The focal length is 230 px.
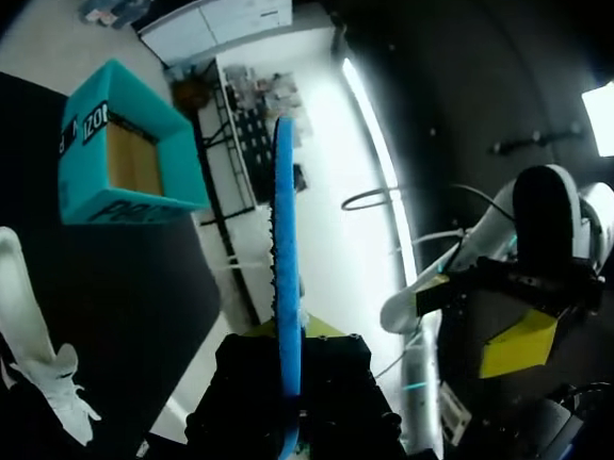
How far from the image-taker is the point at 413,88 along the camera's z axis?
2.44 metres

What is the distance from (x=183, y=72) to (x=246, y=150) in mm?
1556

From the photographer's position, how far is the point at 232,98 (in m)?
2.56

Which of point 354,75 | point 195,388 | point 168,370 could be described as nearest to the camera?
point 168,370

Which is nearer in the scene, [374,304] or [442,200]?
[442,200]

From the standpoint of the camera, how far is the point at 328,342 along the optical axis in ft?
0.25

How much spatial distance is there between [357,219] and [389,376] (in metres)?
2.96

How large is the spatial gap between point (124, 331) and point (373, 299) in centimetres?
335.3

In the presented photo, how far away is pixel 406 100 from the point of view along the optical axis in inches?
101.90

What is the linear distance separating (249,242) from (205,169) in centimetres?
123.5

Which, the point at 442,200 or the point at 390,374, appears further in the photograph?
the point at 390,374

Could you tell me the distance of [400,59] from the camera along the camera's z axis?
2344 millimetres

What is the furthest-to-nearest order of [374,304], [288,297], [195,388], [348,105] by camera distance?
1. [374,304]
2. [348,105]
3. [195,388]
4. [288,297]

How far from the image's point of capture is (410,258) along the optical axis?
281.5 centimetres

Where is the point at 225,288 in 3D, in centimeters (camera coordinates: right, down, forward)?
(-103.5, 74.5, 267.7)

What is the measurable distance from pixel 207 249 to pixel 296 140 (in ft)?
5.92

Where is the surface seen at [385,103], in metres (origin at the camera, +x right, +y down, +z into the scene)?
(1.086, -1.718, 2.596)

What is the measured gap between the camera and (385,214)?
3.11 metres

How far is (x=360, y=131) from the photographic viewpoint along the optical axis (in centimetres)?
301.4

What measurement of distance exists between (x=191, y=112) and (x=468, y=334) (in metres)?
5.43

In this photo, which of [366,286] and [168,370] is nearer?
[168,370]

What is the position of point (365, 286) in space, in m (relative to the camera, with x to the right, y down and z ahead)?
(0.865, 0.844, 3.194)

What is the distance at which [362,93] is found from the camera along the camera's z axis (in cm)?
252.6
